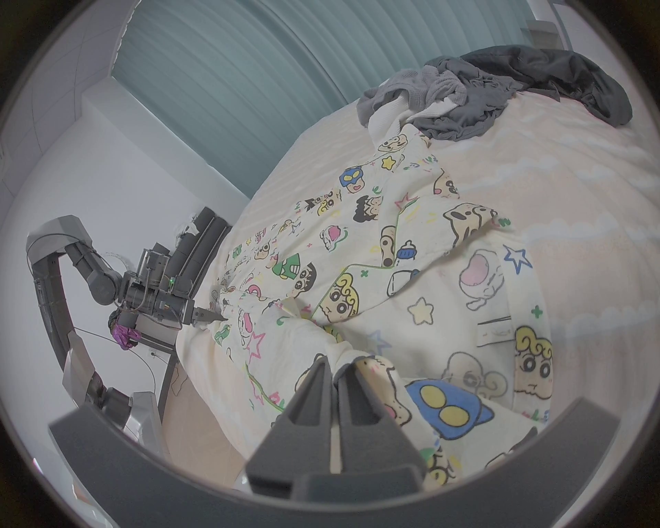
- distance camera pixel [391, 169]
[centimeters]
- 24 centimeters
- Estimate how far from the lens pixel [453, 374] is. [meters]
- 0.09 meters
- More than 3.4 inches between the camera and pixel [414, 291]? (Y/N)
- Y
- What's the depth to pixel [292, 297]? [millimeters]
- 198 millimeters
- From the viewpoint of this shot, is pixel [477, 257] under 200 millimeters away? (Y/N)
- Y
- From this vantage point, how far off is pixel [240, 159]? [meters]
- 1.71 meters
